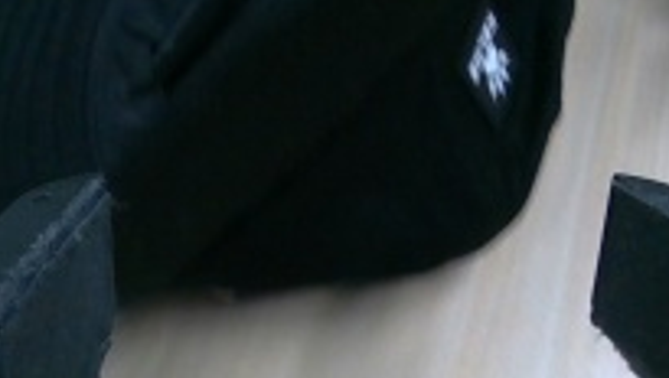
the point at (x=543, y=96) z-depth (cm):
25.8
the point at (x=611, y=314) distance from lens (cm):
10.0
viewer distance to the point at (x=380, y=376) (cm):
23.1
